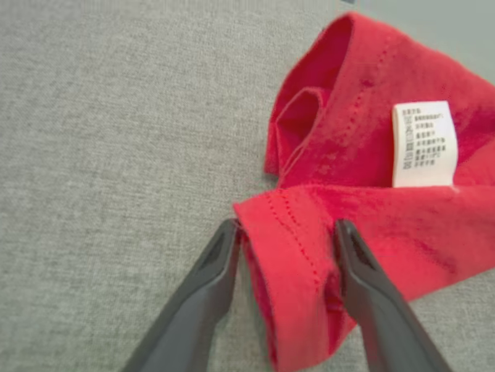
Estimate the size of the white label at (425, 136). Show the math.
Real span ≈ 3.0 cm
Edges: (425, 102), (425, 186)
Span in the image = 186 - 102 = 84 px
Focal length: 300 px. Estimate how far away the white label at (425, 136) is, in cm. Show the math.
Distance from the camera = focal length · real span / span in the image = 300 · 3.0 / 84 = 10.7 cm
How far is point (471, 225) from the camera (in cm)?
11.5
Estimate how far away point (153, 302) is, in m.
0.093
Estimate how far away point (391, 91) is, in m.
0.097
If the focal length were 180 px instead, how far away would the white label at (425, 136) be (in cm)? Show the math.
Distance from the camera = focal length · real span / span in the image = 180 · 3.0 / 84 = 6.4 cm
